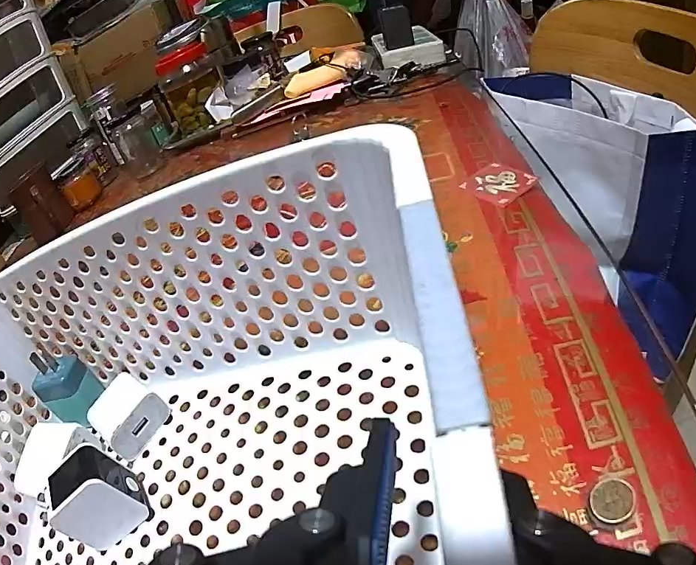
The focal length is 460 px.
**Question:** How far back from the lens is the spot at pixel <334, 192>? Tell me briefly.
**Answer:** Close to 193mm.

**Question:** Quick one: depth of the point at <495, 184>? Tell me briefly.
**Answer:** Roughly 357mm.

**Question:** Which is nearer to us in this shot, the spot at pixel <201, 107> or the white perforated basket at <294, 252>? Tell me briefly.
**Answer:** It's the white perforated basket at <294, 252>.

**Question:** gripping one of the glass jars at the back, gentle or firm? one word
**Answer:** Gentle

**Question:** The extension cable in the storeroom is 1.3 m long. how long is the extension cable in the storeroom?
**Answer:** The extension cable in the storeroom is 1.3 m long.

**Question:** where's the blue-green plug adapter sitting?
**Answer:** in the white basket

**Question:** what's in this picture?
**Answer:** A gripper over a white perforated basket holding a few chargers, on a cluttered table with a red and orange covering, with jars behind and a white and blue bag to the right.

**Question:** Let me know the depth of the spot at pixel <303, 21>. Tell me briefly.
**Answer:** Roughly 973mm from the viewpoint.

